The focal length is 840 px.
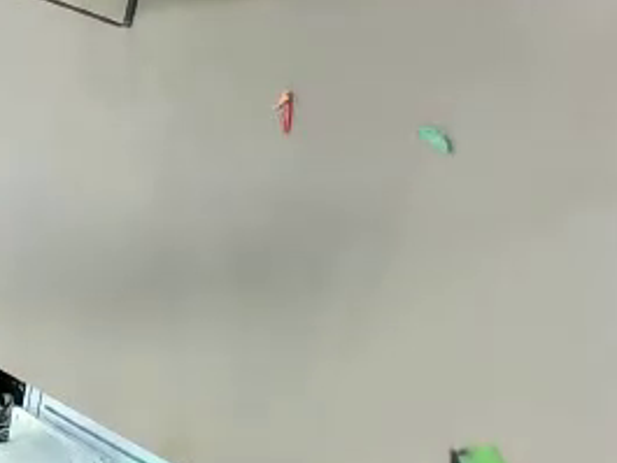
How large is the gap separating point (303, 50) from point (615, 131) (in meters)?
0.263

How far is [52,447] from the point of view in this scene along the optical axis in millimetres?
1015

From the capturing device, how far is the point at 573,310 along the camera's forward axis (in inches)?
17.74

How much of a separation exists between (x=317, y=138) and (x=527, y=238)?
0.188 m

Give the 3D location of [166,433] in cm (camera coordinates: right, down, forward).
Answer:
(-11.5, 16.8, 67.1)

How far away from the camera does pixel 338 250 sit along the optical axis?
57.5 centimetres

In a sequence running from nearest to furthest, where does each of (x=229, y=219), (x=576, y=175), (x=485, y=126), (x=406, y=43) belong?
(x=576, y=175), (x=485, y=126), (x=406, y=43), (x=229, y=219)

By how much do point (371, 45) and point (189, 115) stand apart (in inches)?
7.89

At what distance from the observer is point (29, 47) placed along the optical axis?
94.5 centimetres

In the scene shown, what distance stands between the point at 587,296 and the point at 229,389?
29.4 cm

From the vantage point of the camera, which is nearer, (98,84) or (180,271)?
(180,271)

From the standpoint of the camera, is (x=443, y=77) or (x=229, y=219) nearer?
(x=443, y=77)

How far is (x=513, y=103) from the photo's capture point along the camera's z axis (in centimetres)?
49.6

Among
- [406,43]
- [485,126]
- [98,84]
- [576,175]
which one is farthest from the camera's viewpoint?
[98,84]

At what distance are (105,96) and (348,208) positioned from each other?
34.4cm

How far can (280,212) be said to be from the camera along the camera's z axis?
0.619 m

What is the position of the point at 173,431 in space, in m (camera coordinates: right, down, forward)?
(-0.108, 0.164, 0.666)

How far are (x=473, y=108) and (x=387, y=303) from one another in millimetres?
136

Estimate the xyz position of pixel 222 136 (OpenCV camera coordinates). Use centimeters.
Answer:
(-6.9, -7.8, 67.6)

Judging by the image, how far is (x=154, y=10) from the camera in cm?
77.3

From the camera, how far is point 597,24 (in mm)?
461

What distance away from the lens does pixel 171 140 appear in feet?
2.378

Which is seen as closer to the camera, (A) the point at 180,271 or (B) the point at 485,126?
(B) the point at 485,126
